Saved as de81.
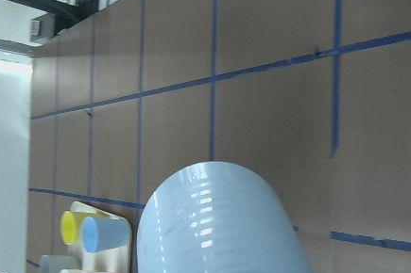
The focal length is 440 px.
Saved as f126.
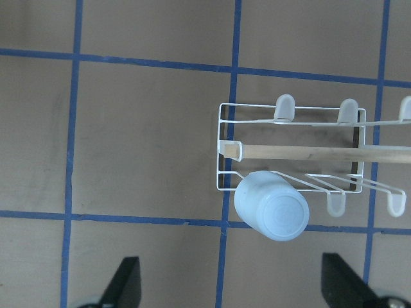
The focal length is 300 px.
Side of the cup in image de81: left.
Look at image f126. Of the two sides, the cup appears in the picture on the right.
